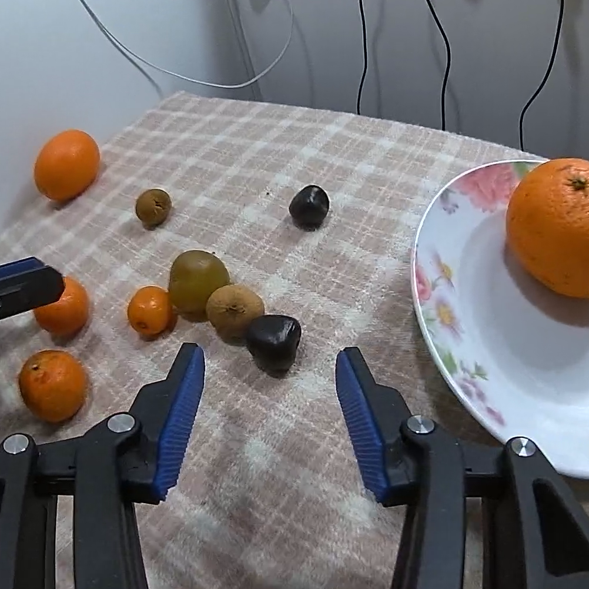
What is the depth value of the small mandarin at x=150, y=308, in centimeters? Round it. 18
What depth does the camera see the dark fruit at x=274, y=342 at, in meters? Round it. 0.15
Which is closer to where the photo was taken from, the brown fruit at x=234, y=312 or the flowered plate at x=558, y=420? flowered plate
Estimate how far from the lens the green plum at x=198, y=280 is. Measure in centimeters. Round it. 18
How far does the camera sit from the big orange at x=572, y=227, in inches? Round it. 4
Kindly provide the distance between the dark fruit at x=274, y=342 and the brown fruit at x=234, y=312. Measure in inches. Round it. 1
